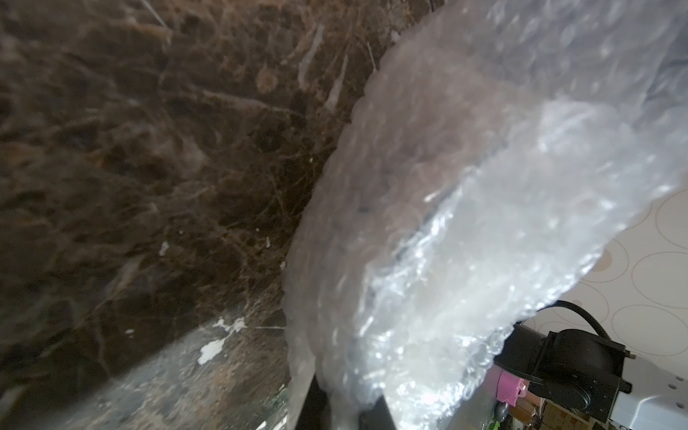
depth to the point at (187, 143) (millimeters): 84
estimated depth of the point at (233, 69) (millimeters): 89
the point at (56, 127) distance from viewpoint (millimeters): 64
